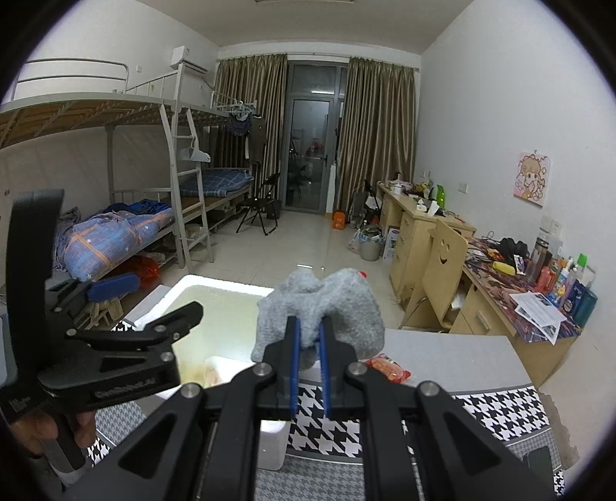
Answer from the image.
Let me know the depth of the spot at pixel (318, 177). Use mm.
It's 3668 mm away.
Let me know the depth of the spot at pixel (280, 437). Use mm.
It's 140 mm away.
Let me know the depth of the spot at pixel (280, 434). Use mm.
It's 135 mm away.
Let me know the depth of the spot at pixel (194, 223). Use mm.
It's 2420 mm away.
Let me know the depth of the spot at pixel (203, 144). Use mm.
It's 3258 mm away.
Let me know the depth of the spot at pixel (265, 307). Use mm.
It's 136 mm away.
